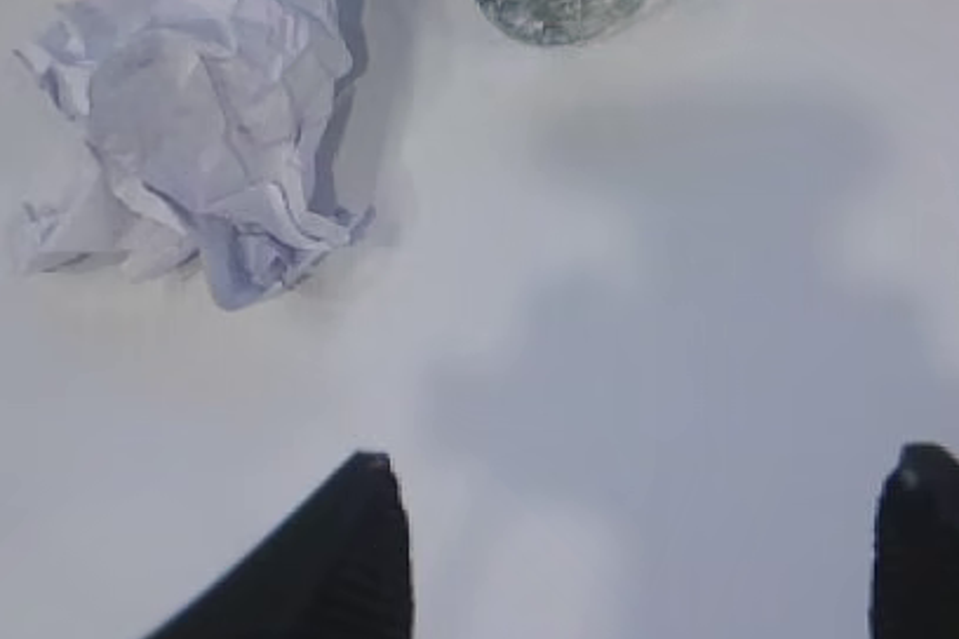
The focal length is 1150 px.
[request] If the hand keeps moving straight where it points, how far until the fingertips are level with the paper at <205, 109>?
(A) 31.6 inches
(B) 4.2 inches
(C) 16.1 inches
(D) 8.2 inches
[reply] (D)
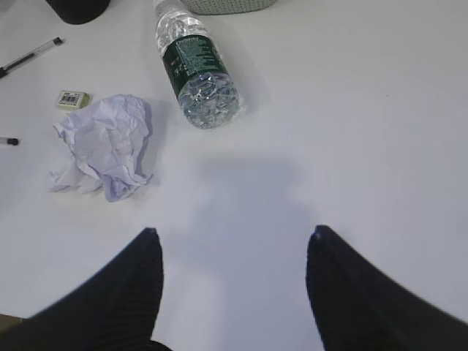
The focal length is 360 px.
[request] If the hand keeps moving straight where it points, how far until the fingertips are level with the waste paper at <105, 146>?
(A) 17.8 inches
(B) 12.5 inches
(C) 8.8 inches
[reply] (C)
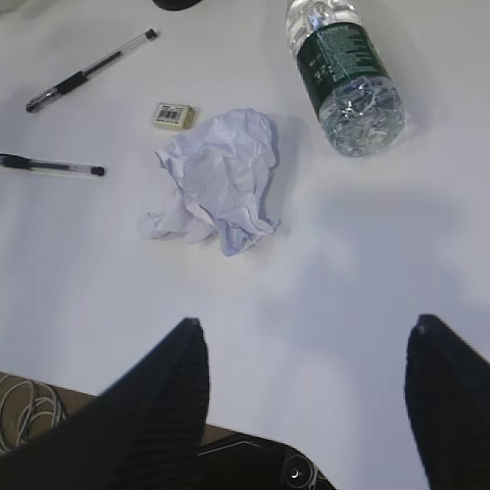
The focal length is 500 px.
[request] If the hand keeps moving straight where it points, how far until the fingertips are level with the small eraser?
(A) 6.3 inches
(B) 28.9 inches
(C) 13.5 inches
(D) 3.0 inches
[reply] (C)
